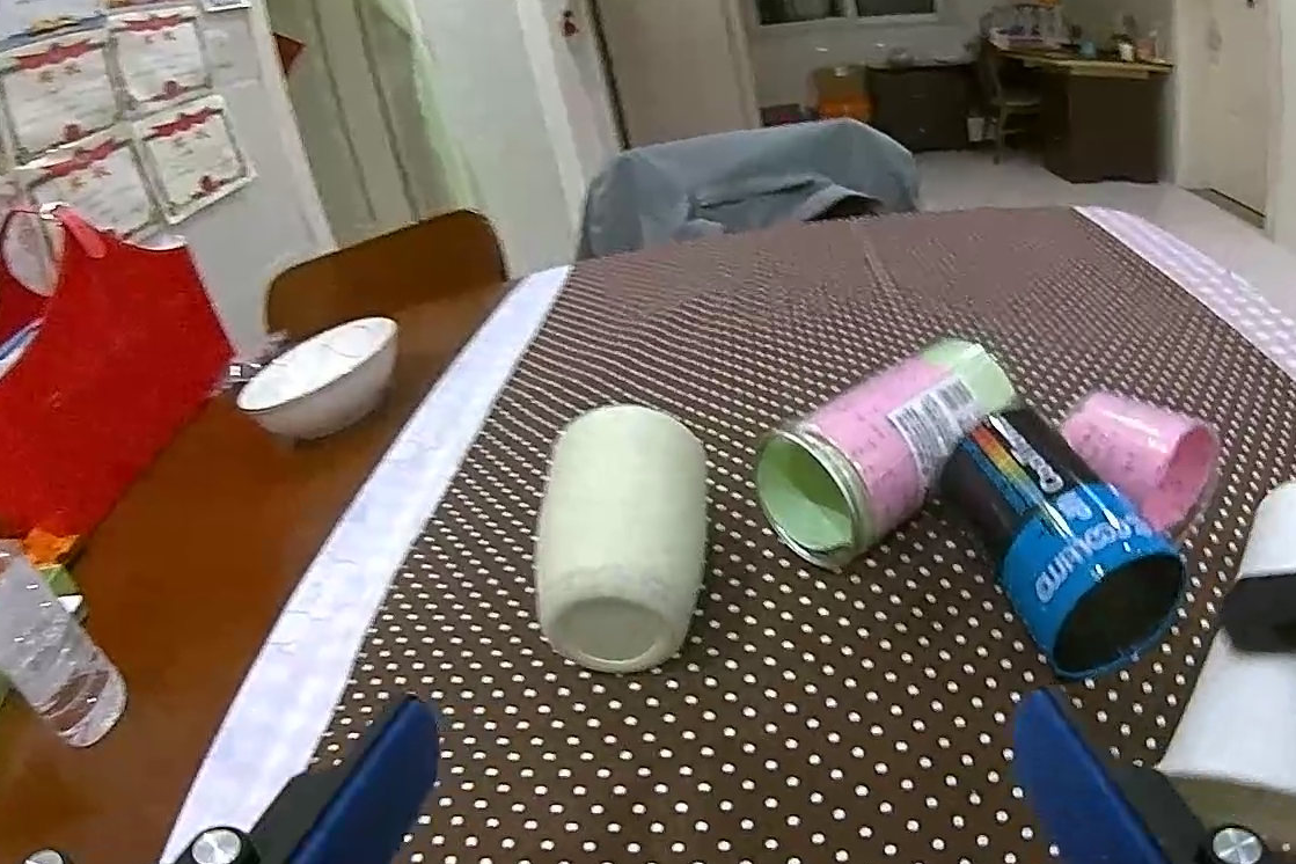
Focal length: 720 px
Toward the pale green cup near (619, 556), the bowl near (323, 394) must move in the image in this vertical direction: down.
Vertical direction of the blue-and-black cup near (1076, 556) from the bowl near (323, 394) in the frame: down
The move from the pink cup near (1140, 458) to the bowl near (323, 394) in camera left/right, up/down and forward/back is 0.517 m left, 0.070 m up and 0.262 m forward.
Which way the pink cup near (1140, 458) moves to reach the pale green cup near (619, 556), left or right in the image: left.
Moving the blue-and-black cup near (1076, 556) over to the pink-and-green cup near (879, 463) requires a horizontal shift in the frame to the left.
In terms of distance from the viewer, the bowl near (323, 394) is, compared with the pale green cup near (619, 556), farther.
